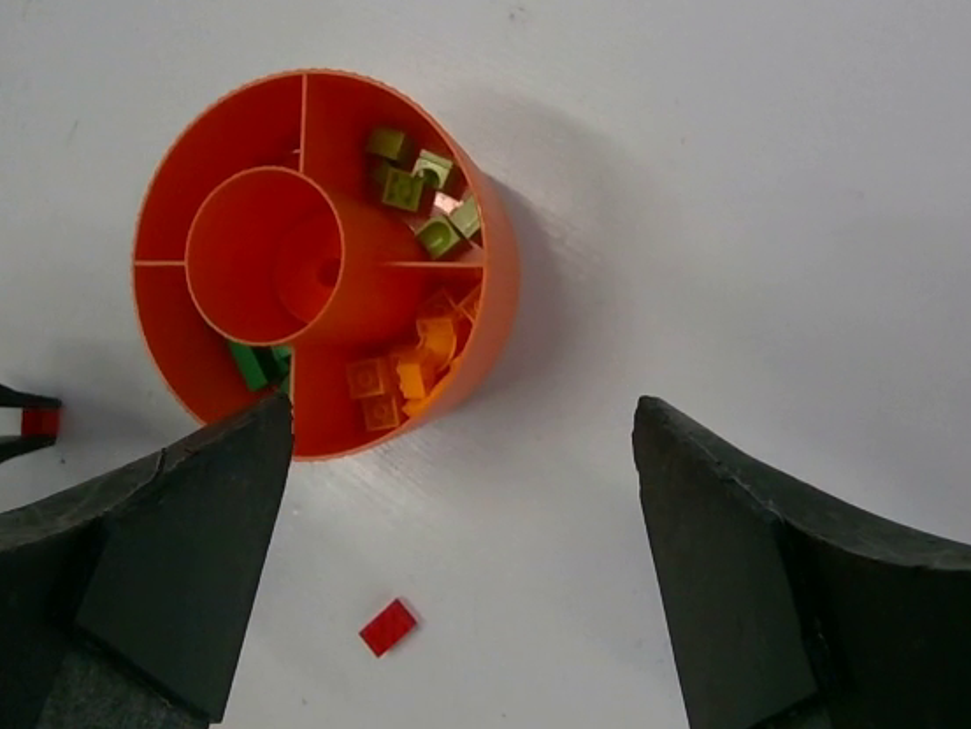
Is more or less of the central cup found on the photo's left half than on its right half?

more

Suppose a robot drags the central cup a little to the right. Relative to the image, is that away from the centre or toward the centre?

toward the centre

